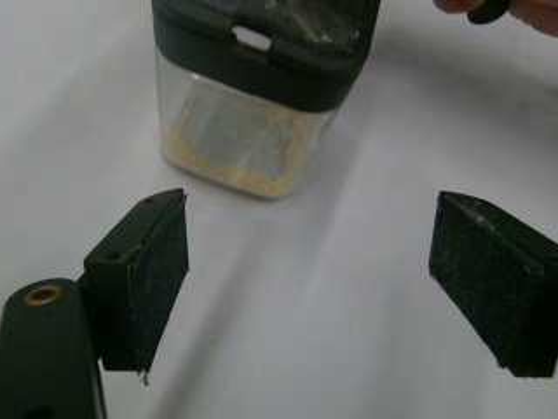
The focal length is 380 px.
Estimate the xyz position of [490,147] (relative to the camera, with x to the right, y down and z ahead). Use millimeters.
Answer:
(138, -40, 249)

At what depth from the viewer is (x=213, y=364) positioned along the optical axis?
0.489 feet

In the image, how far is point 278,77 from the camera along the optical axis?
119mm

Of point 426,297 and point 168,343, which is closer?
point 168,343

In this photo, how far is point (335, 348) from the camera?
163 millimetres

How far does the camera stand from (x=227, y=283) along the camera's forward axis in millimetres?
166

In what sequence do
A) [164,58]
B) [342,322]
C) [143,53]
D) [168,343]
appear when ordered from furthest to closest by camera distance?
1. [143,53]
2. [342,322]
3. [168,343]
4. [164,58]

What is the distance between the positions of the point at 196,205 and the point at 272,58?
8.7 cm

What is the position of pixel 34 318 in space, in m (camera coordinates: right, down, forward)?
(-0.040, 0.018, 0.061)

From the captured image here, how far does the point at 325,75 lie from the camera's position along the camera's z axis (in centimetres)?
11.9

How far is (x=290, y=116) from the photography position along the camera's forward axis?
131 mm

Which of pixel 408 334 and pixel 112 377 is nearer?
pixel 112 377

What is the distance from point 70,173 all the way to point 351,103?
0.164 meters

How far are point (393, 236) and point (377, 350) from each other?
0.194 feet

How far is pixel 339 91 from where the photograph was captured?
12.4cm

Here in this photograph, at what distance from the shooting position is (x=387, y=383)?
16.1 centimetres

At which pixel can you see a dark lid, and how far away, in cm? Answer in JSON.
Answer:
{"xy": [269, 44], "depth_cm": 11.8}

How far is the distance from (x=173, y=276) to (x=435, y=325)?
0.447 ft
